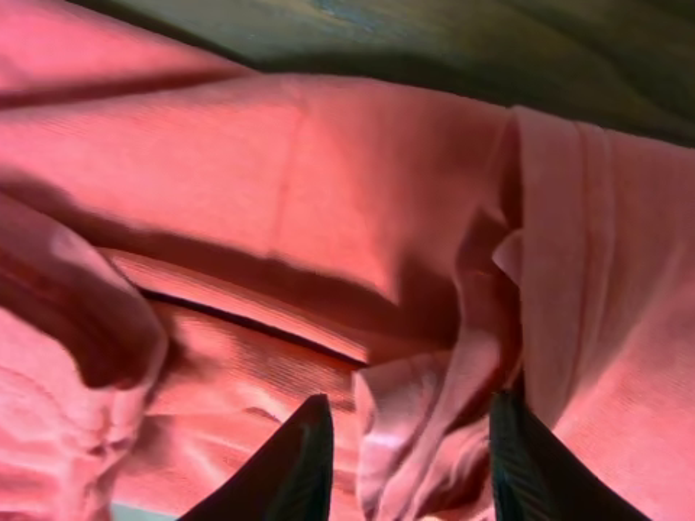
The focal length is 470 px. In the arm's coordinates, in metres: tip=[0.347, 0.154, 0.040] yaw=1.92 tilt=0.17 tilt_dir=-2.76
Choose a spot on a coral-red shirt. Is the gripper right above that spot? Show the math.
Coral-red shirt: pixel (674, 290)
Going straight down, the gripper lands at: (409, 343)
Error right in the image ≈ 0.072 m
Error up in the image ≈ 0.017 m
Image right, in the arm's axes = (cos(yaw), sin(yaw)) = (cos(1.92), sin(1.92)) = (-0.342, 0.940)
Image up, in the arm's axes = (-sin(yaw), cos(yaw)) = (-0.940, -0.342)
Move = error right × image right + error up × image up = 0.072 × (-0.342, 0.940) + 0.017 × (-0.940, -0.342) = (-0.041, 0.062) m
New position = tip + move = (0.347, 0.154) + (-0.041, 0.062) = (0.306, 0.216) m
Distance to move = √((-0.041)² + 0.062²) = 0.074 m
Lined up (within 0.02 m)? 0.074 ≥ 0.02, so no
